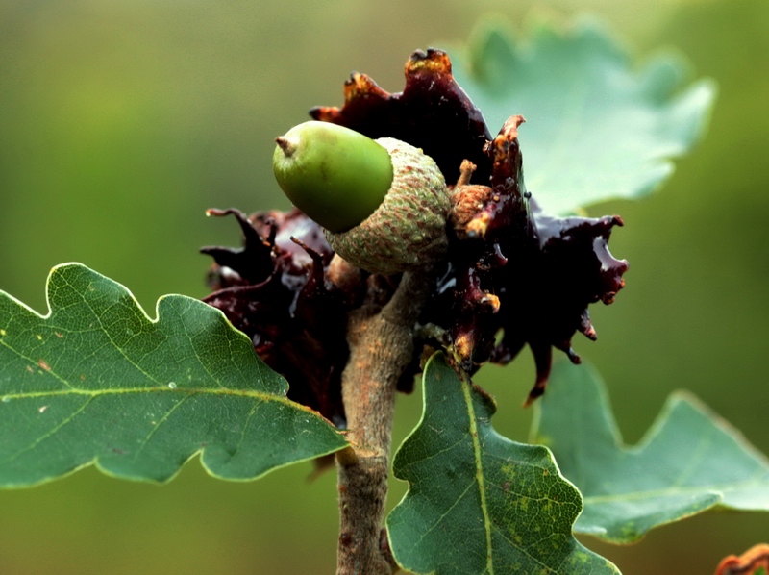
| range to the cluster of galls seen at [473, 269] (cm) | 14 |
| depth to the green acorn seen at [365, 194] (cm) | 14 |
| width of the cluster of galls seen at [473, 269] (cm) | 5 |
